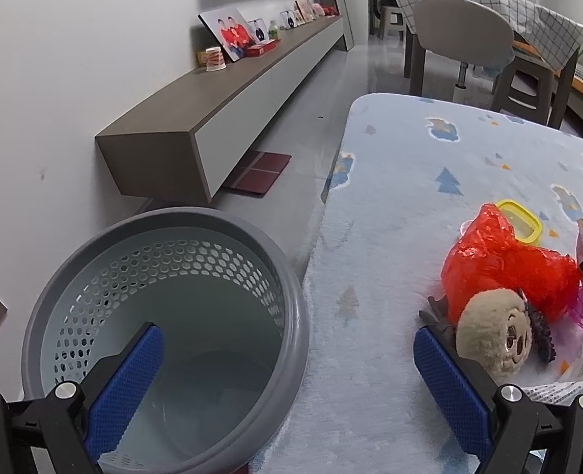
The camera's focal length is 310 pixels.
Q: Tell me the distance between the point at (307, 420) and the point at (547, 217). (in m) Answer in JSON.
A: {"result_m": 0.36}
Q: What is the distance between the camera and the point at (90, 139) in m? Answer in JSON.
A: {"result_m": 0.67}
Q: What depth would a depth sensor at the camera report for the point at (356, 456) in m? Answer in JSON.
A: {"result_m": 0.16}
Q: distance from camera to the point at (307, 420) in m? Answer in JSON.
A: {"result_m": 0.18}
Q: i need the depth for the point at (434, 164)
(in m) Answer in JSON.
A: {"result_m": 0.37}
